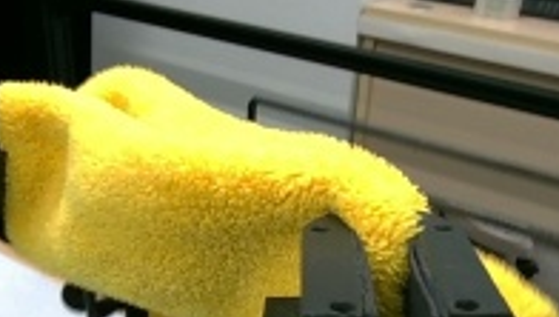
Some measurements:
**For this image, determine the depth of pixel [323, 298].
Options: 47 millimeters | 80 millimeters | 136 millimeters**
80 millimeters

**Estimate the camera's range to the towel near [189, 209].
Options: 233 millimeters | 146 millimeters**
146 millimeters

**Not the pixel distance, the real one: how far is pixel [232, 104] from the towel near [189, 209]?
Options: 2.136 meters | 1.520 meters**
1.520 meters

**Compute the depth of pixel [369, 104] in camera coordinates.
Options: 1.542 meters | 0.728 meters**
1.542 meters

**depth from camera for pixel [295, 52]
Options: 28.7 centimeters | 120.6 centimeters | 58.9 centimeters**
120.6 centimeters

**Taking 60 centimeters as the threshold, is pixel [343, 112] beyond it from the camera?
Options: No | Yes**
Yes

